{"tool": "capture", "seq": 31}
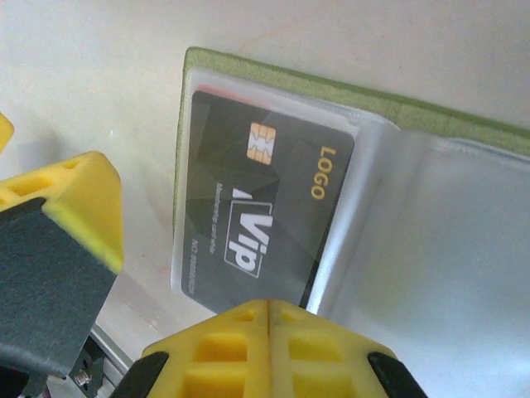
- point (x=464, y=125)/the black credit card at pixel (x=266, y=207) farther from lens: the black credit card at pixel (x=266, y=207)
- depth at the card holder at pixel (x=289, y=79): 0.099 metres
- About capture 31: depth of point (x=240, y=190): 0.109 metres
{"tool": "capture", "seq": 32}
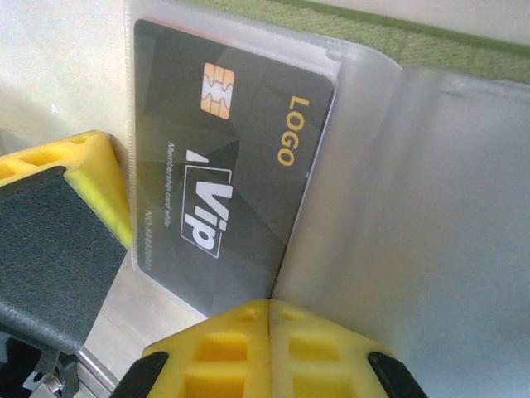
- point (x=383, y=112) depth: 0.062 metres
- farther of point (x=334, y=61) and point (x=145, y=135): point (x=145, y=135)
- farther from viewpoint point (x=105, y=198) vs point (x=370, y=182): point (x=105, y=198)
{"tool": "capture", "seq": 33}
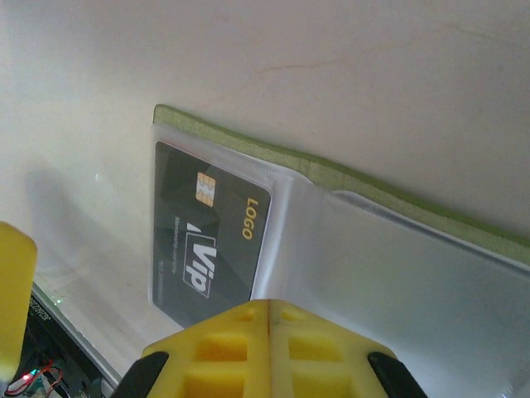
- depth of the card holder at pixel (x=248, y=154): 0.109 metres
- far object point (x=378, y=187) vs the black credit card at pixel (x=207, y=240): the black credit card at pixel (x=207, y=240)
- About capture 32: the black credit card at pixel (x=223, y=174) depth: 0.083 metres
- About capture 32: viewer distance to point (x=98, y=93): 0.115 metres
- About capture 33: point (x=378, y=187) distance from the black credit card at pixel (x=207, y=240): 0.066 metres
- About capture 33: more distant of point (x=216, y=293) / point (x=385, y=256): point (x=216, y=293)
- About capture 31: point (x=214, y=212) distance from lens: 0.120 metres
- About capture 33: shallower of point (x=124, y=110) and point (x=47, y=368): point (x=124, y=110)
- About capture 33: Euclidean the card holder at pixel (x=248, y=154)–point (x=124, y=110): 0.078 metres
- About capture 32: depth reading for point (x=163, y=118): 0.087 metres
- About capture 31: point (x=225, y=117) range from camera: 0.105 metres
